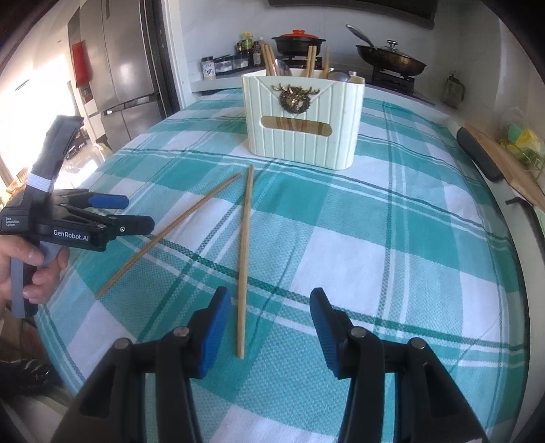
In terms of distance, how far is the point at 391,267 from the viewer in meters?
0.17

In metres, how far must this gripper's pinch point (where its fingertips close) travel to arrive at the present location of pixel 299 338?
0.04

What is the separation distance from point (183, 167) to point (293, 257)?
23.2cm

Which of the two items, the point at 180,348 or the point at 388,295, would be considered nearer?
the point at 180,348

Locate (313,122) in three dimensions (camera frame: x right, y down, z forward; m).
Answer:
(0.055, -0.141, 0.229)

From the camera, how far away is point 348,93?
184mm

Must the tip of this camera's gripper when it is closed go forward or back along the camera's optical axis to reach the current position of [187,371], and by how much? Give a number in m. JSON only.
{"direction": "back", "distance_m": 0.068}

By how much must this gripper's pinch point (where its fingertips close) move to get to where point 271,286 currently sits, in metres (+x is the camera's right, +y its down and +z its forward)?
(0.001, 0.005, 0.040)

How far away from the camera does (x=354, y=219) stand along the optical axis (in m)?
0.21

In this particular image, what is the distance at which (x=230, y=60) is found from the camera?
0.73m

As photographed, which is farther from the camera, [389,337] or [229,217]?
[229,217]

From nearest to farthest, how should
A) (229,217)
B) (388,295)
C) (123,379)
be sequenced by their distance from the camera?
(123,379)
(388,295)
(229,217)

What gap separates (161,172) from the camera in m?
0.30

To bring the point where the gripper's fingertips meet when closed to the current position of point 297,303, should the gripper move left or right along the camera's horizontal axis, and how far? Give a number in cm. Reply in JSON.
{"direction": "right", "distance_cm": 2.1}

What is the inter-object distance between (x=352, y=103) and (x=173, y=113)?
895mm

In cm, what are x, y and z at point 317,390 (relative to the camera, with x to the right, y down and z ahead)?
(3.3, 10.7, 11.3)

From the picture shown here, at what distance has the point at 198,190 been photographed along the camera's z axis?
25.8 centimetres

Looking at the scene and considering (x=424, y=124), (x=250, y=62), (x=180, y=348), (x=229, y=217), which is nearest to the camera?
(x=180, y=348)

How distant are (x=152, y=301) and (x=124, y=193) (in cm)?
21.3

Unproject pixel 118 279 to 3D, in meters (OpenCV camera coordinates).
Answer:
(-0.158, 0.046, 0.175)

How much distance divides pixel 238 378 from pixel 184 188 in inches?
9.23

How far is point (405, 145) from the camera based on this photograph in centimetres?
32.5

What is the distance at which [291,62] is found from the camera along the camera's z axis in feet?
2.30

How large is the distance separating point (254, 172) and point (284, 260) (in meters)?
0.14

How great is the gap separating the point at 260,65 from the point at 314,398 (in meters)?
1.36

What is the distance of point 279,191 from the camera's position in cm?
24.4

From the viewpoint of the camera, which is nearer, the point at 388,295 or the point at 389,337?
the point at 389,337
